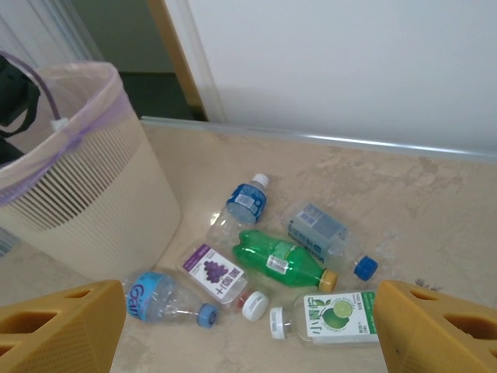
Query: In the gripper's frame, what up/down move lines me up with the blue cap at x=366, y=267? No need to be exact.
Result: Move 22 cm down.
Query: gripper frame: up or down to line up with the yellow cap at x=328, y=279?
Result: It's down in the gripper's frame.
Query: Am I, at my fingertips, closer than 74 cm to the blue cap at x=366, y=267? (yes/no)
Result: Yes
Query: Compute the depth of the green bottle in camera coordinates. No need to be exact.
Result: Looks like 43 cm.
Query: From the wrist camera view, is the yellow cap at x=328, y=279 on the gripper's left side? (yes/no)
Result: No
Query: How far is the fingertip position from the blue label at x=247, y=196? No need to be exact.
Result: Distance is 44 cm.
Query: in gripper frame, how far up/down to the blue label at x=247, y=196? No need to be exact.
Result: Go 19 cm down.
